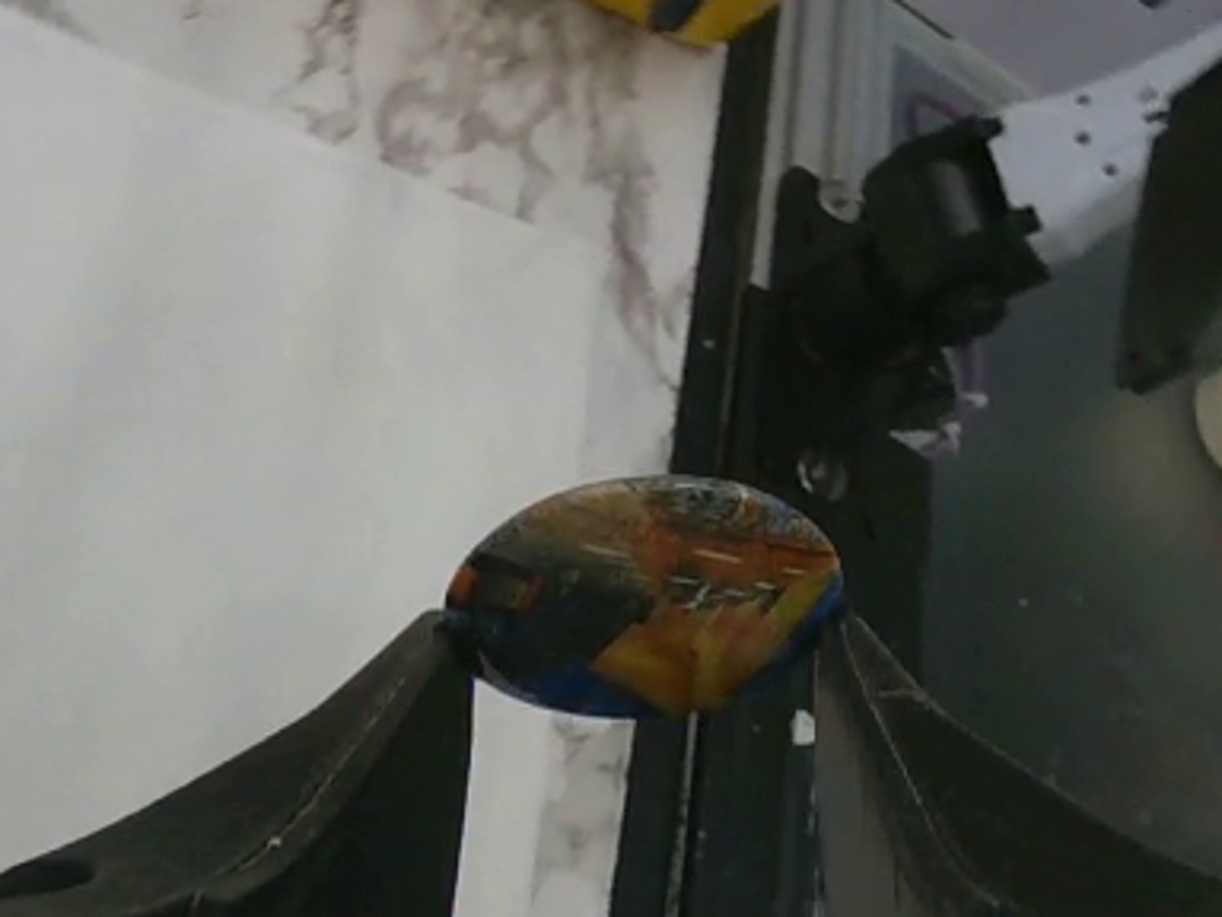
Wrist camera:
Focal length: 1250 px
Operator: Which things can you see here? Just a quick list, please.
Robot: Colourful oval piece, gripper fingers, white sheet, marbled surface, black mechanism, yellow object
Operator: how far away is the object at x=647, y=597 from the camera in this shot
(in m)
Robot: 0.132
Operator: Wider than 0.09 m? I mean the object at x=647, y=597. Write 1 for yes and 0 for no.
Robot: 0
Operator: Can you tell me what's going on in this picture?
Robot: A gripper is holding a glossy, multicoloured oval piece above a white marbled surface, with a black and white mechanical assembly off to the right.
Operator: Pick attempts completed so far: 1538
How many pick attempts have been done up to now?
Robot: So far, 1538 pick attempts have been completed.
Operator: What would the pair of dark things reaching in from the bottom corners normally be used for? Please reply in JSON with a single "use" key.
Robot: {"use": "gripping and holding objects"}
